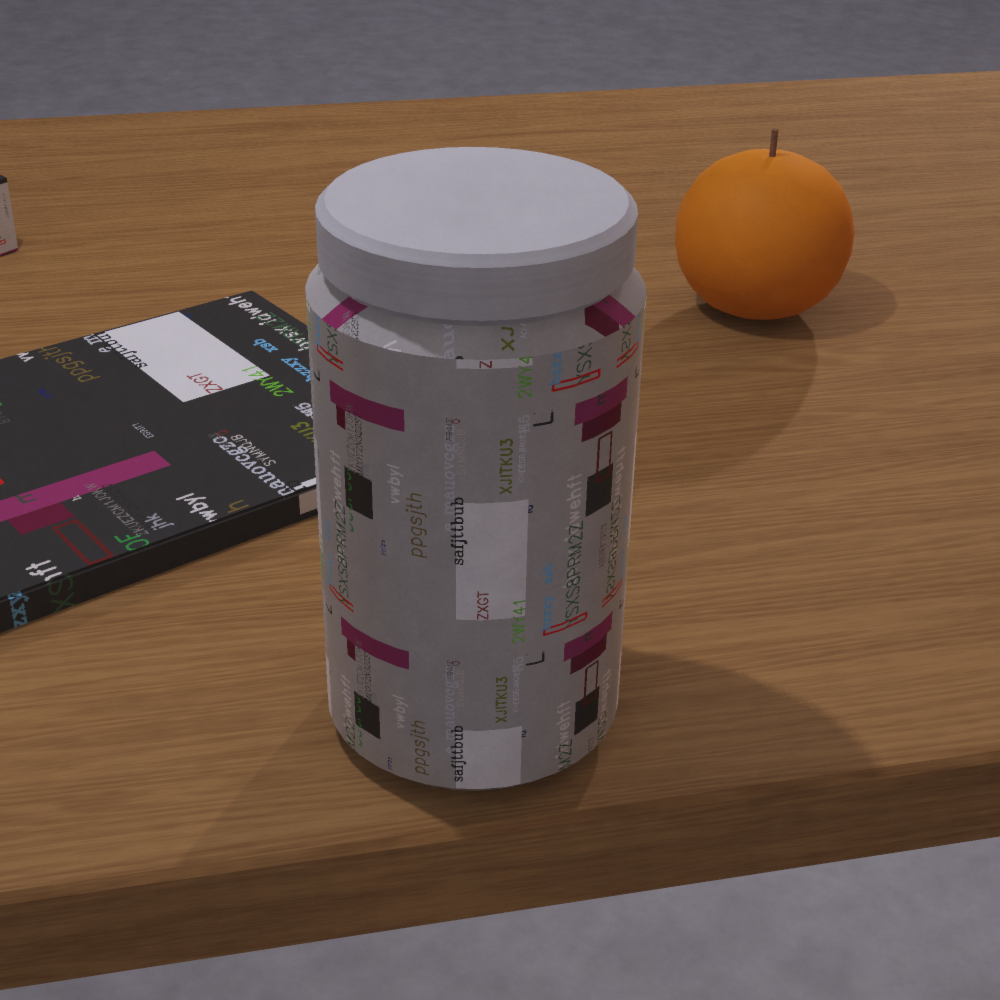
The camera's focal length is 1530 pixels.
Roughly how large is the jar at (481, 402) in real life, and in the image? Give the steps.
True size ≈ 14.7 cm
Opposite edges: (468, 147), (502, 788)
Apparent size = √((502 − 468)² + (788 − 147)²) = 642 px
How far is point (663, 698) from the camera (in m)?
0.40
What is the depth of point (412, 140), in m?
0.78
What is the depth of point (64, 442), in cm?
48.5
